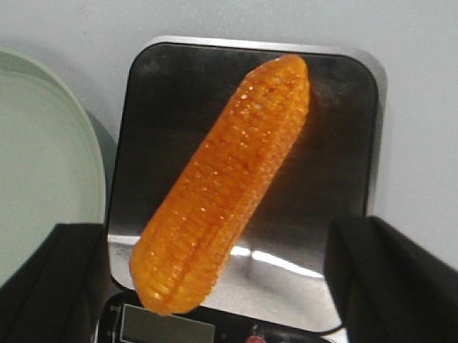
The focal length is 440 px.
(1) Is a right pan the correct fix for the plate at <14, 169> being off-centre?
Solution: no
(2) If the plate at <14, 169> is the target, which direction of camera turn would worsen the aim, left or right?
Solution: right
